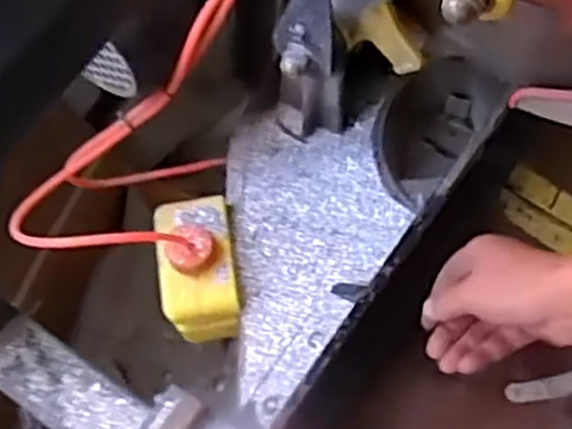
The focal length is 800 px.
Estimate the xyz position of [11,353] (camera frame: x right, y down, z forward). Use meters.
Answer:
(-0.232, 0.117, 0.673)

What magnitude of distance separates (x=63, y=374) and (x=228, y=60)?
30.55 inches

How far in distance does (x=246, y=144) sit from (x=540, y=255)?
296 mm

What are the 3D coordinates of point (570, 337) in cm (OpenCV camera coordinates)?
(17.4, 7.5, 49.6)

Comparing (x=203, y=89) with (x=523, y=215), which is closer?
(x=523, y=215)

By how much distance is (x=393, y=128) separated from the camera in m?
0.696

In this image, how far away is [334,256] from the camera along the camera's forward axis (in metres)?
0.647

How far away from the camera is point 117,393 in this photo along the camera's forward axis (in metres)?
0.656

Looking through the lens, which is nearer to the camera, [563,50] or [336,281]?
[563,50]

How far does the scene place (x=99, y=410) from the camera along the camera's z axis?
65.0cm

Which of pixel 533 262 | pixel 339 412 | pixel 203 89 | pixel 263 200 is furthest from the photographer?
pixel 203 89

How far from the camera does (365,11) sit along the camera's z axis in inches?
21.18

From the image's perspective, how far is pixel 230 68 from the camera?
134.9 centimetres

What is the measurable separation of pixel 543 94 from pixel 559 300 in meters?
0.135

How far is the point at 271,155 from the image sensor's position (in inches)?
27.33

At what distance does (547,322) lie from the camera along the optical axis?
0.491 m

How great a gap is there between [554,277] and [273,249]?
0.828ft

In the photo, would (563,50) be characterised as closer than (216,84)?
Yes

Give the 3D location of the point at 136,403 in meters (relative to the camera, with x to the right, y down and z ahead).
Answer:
(-0.122, 0.154, 0.654)

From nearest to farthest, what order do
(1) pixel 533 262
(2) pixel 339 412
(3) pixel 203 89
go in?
(1) pixel 533 262 < (2) pixel 339 412 < (3) pixel 203 89

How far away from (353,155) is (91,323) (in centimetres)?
67.6

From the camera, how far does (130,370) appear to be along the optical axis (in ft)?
4.058

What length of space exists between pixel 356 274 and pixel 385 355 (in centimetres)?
7.6
